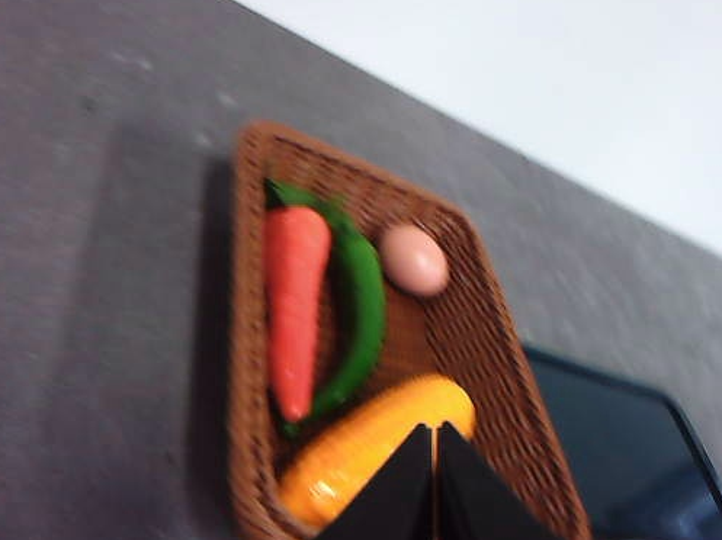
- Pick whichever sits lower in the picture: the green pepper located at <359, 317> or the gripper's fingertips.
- In the picture, the gripper's fingertips appear lower than the green pepper located at <359, 317>.
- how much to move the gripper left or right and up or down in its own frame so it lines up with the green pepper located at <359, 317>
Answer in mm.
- The sideways and vertical offset from the gripper's axis to the green pepper located at <359, 317> is 47 mm left and 88 mm down.
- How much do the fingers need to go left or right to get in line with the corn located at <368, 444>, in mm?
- Compared with the fingertips, the corn located at <368, 444> sits off to the side by 33 mm left.
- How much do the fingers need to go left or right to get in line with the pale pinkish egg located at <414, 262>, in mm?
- Compared with the fingertips, the pale pinkish egg located at <414, 262> sits off to the side by 16 mm left.
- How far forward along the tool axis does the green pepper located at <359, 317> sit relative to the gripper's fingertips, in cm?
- For the fingertips to be even with the green pepper located at <359, 317>, the arm must advance 26.0 cm.
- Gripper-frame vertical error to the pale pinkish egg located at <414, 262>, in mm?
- The up/down offset of the pale pinkish egg located at <414, 262> from the tool axis, in the gripper's own frame, is 80 mm down.
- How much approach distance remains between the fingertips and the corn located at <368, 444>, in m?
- In the pointing direction, the distance still to close between the jaws and the corn located at <368, 444> is 0.160 m.
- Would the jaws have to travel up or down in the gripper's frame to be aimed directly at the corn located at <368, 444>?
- In the gripper's own frame, pointing straight at the corn located at <368, 444> requires the gripper to move down.
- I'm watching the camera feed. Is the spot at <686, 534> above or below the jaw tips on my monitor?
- The spot at <686, 534> appears below the jaw tips in the frame.
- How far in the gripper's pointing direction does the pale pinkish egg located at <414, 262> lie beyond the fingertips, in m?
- For the fingertips to be even with the pale pinkish egg located at <414, 262>, the arm must advance 0.341 m.
